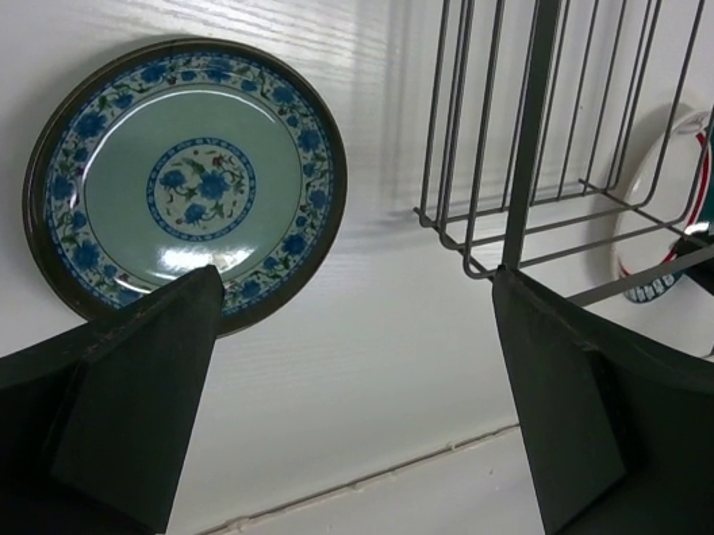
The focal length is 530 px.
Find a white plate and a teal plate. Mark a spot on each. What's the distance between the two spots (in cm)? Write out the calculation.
White plate: pixel (636, 254), depth ≈ 53.7 cm
Teal plate: pixel (194, 156), depth ≈ 25.5 cm
Offset in the image plane ≈ 35.8 cm
Depth offset = 53.7 - 25.5 = 28.2 cm
Straight-line distance = √(offset in the image plane² + depth offset²) = √(35.8² + 28.2²) = 45.6 cm
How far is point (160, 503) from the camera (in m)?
0.110
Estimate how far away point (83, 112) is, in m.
0.214
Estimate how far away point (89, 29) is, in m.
0.216
